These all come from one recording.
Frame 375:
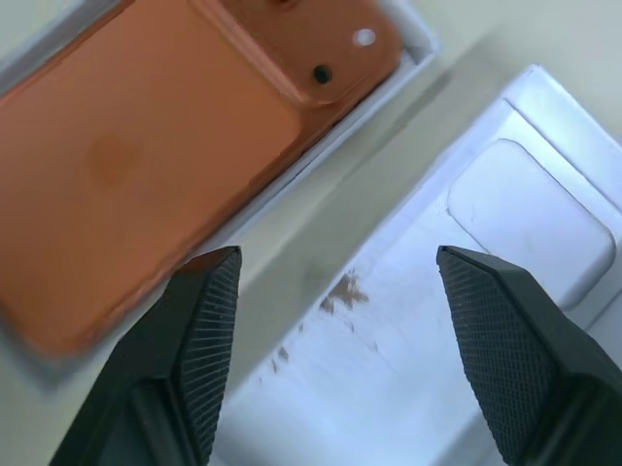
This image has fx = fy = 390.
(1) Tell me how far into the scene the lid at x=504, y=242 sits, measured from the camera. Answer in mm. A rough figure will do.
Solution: From where the picture was taken, the lid at x=504, y=242 is about 151 mm away.
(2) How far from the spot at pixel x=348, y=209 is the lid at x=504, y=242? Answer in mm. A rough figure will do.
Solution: Taking depth into account, the lid at x=504, y=242 and the spot at pixel x=348, y=209 are 63 mm apart.
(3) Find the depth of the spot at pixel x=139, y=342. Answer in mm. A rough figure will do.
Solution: The distance from the camera to the spot at pixel x=139, y=342 is 62 mm.
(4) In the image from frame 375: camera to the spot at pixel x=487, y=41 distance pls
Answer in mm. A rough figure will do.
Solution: Seen from the camera, the spot at pixel x=487, y=41 lies at a depth of 162 mm.
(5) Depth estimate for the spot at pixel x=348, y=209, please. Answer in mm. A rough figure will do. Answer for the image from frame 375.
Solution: The distance between the lens and the spot at pixel x=348, y=209 is 155 mm.
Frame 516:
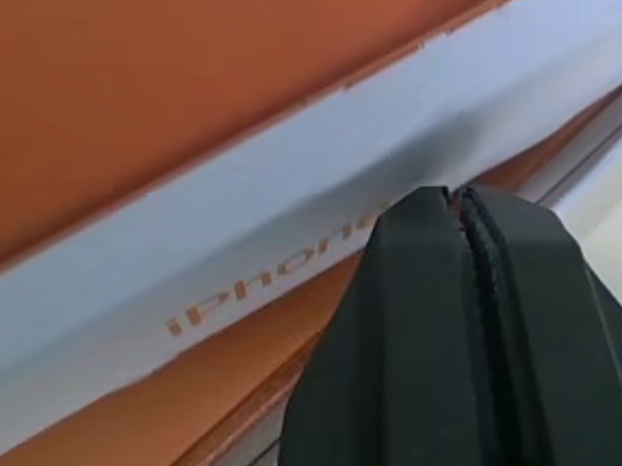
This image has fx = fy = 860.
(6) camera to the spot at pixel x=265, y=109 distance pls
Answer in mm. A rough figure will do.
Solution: In camera coordinates, the spot at pixel x=265, y=109 has a depth of 92 mm.
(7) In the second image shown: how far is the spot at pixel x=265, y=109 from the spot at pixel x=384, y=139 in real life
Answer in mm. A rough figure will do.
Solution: The direct distance between the spot at pixel x=384, y=139 and the spot at pixel x=265, y=109 works out to 13 mm.
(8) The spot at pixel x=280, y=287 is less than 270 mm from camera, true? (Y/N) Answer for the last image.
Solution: Y
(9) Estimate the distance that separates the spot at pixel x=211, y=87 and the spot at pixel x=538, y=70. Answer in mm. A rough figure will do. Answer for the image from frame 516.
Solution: The vector from the spot at pixel x=211, y=87 to the spot at pixel x=538, y=70 has a length of 37 mm.
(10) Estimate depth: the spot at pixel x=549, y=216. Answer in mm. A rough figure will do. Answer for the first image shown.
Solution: The distance from the camera to the spot at pixel x=549, y=216 is 153 mm.
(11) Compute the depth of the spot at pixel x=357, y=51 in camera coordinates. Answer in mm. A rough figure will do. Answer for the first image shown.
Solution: The camera is separated from the spot at pixel x=357, y=51 by 137 mm.
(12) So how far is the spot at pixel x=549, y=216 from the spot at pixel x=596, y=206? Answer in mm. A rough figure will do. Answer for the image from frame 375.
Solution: The vector from the spot at pixel x=549, y=216 to the spot at pixel x=596, y=206 has a length of 22 mm.
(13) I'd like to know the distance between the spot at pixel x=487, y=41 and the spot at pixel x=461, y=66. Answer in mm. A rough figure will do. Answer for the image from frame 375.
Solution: A straight line from the spot at pixel x=487, y=41 to the spot at pixel x=461, y=66 would be 17 mm long.
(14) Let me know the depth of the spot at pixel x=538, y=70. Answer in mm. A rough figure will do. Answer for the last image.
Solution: Along the camera's viewing axis, the spot at pixel x=538, y=70 is 94 mm out.
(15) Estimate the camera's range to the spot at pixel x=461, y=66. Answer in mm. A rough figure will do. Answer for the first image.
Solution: The camera is separated from the spot at pixel x=461, y=66 by 160 mm.
